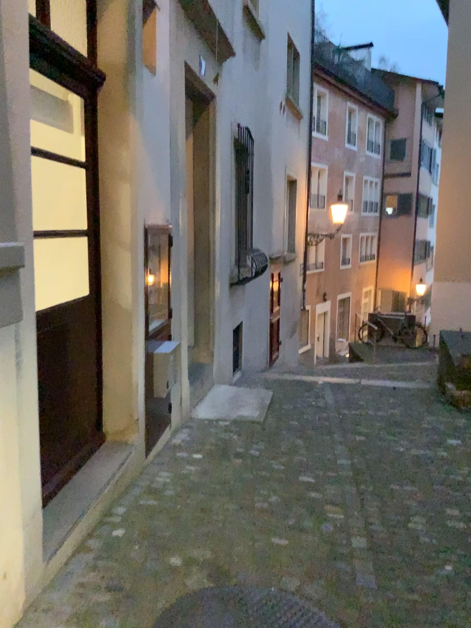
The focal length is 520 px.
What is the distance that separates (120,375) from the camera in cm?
306

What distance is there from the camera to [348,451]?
12.4 ft

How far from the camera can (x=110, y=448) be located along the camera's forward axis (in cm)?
306

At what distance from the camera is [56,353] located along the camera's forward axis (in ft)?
8.22

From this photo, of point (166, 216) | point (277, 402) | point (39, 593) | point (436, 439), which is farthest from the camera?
point (277, 402)

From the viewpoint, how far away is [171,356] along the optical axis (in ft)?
12.5

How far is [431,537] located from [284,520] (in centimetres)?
74

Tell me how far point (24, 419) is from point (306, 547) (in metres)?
1.44

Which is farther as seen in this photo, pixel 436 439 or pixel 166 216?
pixel 436 439

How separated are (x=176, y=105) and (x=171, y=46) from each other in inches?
15.4

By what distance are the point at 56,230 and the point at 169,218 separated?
87 centimetres

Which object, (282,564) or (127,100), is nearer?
(282,564)

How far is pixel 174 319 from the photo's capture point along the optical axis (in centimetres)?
387

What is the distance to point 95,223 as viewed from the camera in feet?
9.71

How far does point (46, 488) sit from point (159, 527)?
1.87 ft

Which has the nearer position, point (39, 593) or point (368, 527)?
point (39, 593)

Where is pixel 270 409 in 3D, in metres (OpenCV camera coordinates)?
(0.32, 0.92, 4.71)

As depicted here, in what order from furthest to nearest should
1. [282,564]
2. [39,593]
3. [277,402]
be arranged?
[277,402] → [282,564] → [39,593]

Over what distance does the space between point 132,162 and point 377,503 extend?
7.74 ft

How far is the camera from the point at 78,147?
310 cm

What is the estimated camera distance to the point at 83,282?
313cm

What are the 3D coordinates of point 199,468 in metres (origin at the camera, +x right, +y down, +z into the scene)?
(-0.23, 1.04, 3.37)

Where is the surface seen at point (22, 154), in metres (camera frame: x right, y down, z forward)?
(-0.63, -0.45, 1.55)
